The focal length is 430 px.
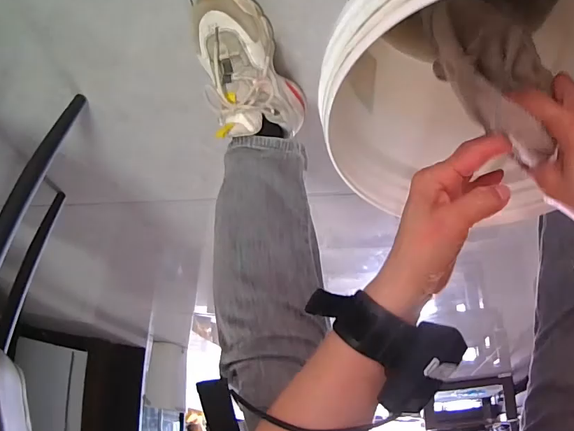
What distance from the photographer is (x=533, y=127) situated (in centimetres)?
24.7

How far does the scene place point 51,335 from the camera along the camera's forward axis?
2216mm

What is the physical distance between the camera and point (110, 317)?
231.0 cm

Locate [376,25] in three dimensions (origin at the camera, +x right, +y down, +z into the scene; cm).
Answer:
(4.4, -10.1, 20.9)

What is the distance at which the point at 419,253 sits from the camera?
0.860 ft

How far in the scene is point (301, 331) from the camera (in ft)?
1.305

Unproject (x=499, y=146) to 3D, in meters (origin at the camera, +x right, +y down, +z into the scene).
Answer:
(0.146, -0.047, 0.269)

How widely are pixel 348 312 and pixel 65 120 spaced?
0.566m

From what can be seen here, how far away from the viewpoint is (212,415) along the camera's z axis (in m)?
0.376

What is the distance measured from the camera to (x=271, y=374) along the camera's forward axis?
0.370m

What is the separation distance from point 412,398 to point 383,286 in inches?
3.15

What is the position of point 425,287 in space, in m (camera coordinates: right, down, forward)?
(0.090, 0.049, 0.270)

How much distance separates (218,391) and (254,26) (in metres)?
0.394

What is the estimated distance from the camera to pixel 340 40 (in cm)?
24.2

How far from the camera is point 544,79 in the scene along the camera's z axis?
0.265 m
